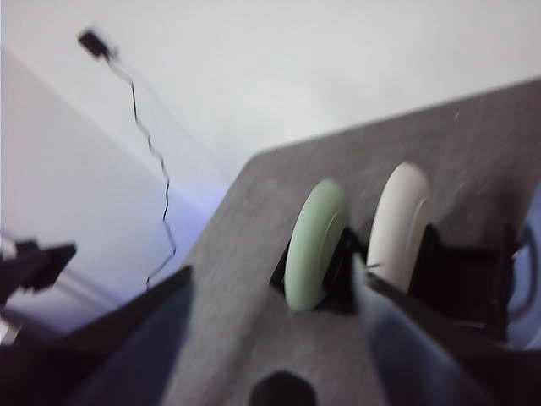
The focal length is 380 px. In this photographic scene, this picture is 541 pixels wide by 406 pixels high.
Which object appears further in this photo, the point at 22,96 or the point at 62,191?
the point at 62,191

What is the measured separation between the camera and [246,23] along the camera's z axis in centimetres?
82.8

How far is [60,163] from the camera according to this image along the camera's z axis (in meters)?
1.525

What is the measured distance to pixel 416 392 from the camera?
91 mm

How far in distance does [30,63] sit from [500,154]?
1542 mm

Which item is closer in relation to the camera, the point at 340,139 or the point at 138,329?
the point at 138,329

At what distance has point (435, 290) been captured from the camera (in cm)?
49.7

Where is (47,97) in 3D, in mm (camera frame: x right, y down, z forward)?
(-855, -388, 1426)

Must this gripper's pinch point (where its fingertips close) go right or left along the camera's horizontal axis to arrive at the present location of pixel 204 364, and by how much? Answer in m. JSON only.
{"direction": "left", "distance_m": 0.131}

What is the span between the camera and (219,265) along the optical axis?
2.910ft

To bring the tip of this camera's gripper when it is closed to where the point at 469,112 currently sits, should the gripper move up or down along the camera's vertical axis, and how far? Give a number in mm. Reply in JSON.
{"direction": "up", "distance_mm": 185}

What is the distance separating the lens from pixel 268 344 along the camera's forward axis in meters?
0.633

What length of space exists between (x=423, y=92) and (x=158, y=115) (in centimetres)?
86.6

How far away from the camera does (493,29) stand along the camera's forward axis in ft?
2.005

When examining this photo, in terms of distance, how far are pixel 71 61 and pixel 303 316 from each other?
116.4 centimetres

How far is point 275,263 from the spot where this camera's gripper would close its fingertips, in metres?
0.637

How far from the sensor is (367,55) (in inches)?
29.64

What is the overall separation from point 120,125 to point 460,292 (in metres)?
1.344

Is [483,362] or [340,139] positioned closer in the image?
[483,362]

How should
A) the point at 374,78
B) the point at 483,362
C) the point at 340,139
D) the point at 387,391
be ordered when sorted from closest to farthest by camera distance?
the point at 483,362 < the point at 387,391 < the point at 374,78 < the point at 340,139

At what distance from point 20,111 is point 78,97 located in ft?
0.718

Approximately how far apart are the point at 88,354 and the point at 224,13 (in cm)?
88.8

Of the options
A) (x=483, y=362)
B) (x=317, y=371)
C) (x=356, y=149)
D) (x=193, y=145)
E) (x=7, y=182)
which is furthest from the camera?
(x=7, y=182)

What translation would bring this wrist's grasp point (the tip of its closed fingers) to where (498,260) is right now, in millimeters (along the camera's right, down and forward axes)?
(272, 47, 337)

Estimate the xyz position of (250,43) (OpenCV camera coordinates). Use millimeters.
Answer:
(-60, -359, 867)

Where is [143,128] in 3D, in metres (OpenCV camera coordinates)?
(-0.491, -0.266, 1.400)

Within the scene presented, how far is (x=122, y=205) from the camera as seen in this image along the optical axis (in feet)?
5.402
